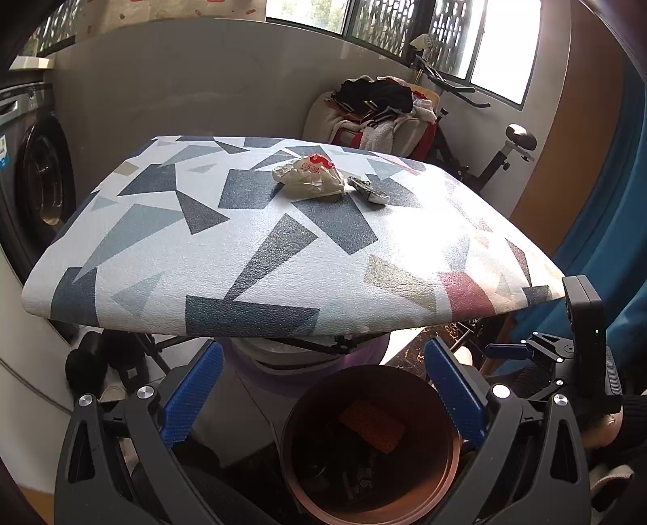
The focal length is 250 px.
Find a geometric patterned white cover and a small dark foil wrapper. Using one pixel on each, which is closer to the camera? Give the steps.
Geometric patterned white cover: at (259, 259), depth ~ 24.8 cm
Small dark foil wrapper: at (368, 190), depth ~ 37.3 cm
Compare the depths: 24.8 < 37.3
Closer to the camera: geometric patterned white cover
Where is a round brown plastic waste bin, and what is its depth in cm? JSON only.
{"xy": [455, 448], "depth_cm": 25.4}
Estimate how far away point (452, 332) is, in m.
0.85
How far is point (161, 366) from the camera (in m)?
0.41
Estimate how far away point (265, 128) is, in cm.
116.3
